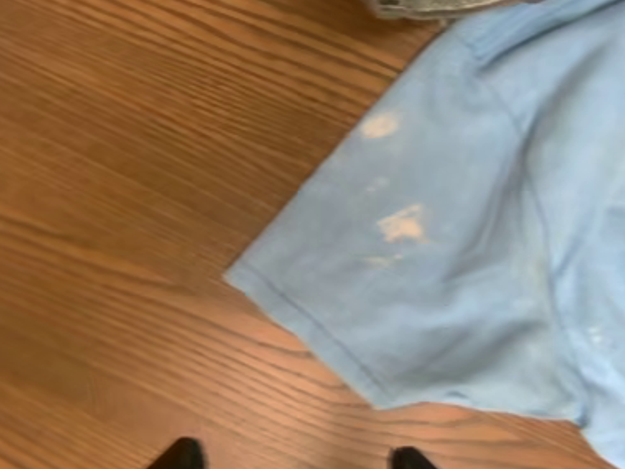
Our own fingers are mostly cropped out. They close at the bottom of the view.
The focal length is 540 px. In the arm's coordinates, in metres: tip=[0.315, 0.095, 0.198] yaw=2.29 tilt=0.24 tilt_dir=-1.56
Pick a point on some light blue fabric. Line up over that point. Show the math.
Light blue fabric: at (540, 257)
Where the gripper would land: (368, 229)
Gap right in the image ≈ 0.090 m
Gap up in the image ≈ -0.010 m
Image right, in the arm's axes = (cos(yaw), sin(yaw)) = (cos(2.29), sin(2.29)) = (-0.659, 0.752)
Image up, in the arm's axes = (-sin(yaw), cos(yaw)) = (-0.752, -0.659)
Move = gap right × image right + gap up × image up = 0.090 × (-0.659, 0.752) + (-0.010) × (-0.752, -0.659) = (-0.052, 0.074) m
Target = tip + move = (0.315, 0.095) + (-0.052, 0.074) = (0.263, 0.169) m
Distance to move = √((-0.052)² + 0.074²) = 0.090 m
Already lined up (within 0.02 m)? 0.090 ≥ 0.02, so no
